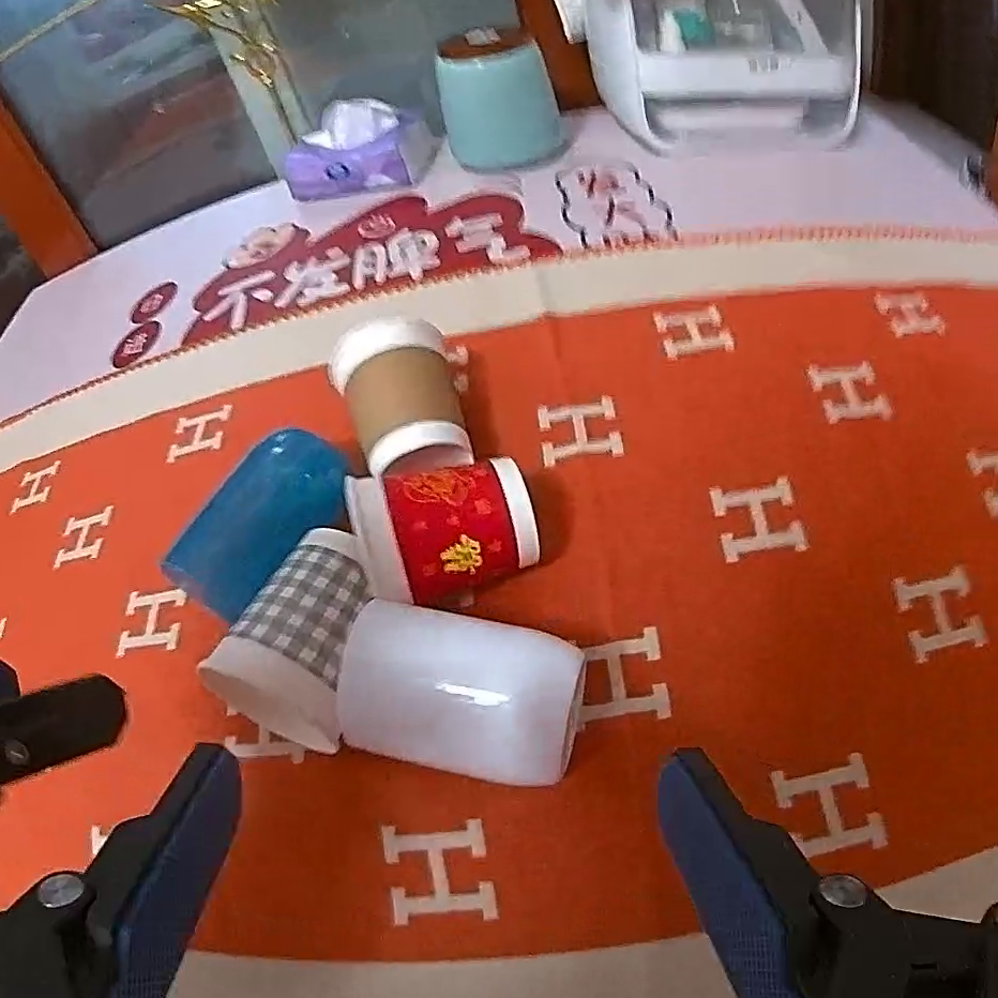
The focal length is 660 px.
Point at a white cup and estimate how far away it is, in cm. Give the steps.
Position in the image: (456, 694)
Opposite edges: (340, 671), (578, 719)
Apparent size = √((578 − 340)² + (719 − 671)²) = 243 px
True size ≈ 9.7 cm
Distance from the camera = focal length × true size / apparent size = 660 × 9.7 / 243 = 26.3 cm
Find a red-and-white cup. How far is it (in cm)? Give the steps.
Position in the image: (438, 534)
Opposite edges: (362, 545), (536, 521)
Apparent size = √((536 − 362)² + (545 − 521)²) = 176 px
True size ≈ 8.0 cm
Distance from the camera = focal length × true size / apparent size = 660 × 8.0 / 176 = 30.0 cm
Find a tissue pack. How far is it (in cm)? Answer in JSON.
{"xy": [366, 142], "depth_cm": 55.3}
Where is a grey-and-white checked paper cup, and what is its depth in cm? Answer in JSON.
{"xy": [271, 669], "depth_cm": 26.8}
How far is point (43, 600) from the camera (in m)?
0.418
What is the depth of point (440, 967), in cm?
25.5
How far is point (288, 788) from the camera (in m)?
0.311
